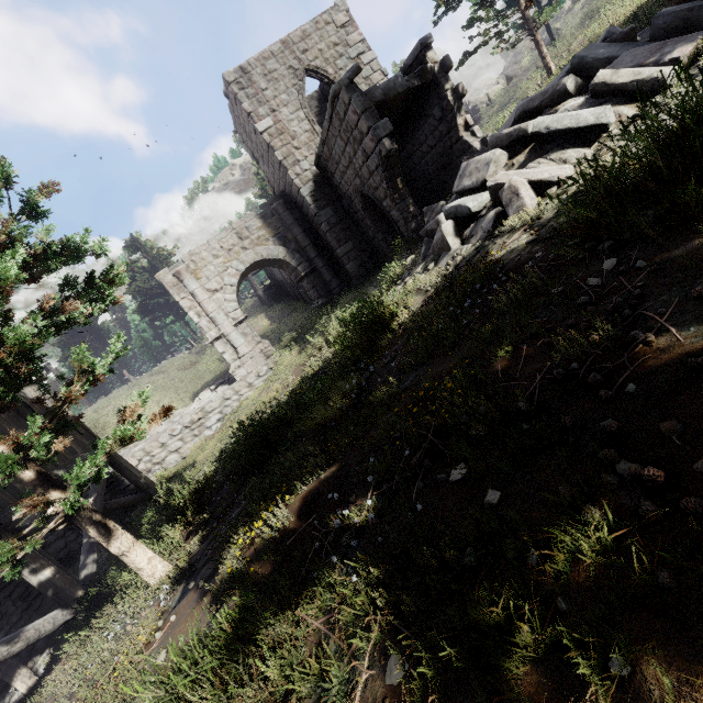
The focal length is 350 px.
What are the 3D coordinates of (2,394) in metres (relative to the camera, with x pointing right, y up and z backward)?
(-4.53, -0.56, -4.57)

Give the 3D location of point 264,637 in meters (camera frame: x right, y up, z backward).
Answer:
(-0.57, -1.87, -2.30)

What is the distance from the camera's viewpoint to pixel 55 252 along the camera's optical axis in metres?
5.73

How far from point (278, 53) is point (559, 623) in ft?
61.1

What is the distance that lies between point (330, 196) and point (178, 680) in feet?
51.4

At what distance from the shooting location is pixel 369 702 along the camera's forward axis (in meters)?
1.66

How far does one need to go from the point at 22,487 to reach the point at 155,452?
7.37m

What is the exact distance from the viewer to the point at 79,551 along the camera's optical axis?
14602 millimetres

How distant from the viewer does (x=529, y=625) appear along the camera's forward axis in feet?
4.50

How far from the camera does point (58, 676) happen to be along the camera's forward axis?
6926mm

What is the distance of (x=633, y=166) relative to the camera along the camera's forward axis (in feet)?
10.7

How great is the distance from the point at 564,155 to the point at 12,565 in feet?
31.7

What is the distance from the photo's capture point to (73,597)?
7449 mm

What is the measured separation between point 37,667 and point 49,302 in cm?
867

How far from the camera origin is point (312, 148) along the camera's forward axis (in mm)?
14789

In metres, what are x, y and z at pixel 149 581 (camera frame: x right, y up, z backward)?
(-3.26, -3.73, -5.69)

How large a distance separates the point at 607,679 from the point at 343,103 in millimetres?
11948

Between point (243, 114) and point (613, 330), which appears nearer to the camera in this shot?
point (613, 330)

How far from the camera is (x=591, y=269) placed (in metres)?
2.96

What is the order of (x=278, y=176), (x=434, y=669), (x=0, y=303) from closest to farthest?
1. (x=434, y=669)
2. (x=0, y=303)
3. (x=278, y=176)

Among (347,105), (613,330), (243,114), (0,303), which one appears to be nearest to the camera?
(613,330)

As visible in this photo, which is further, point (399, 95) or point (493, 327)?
point (399, 95)
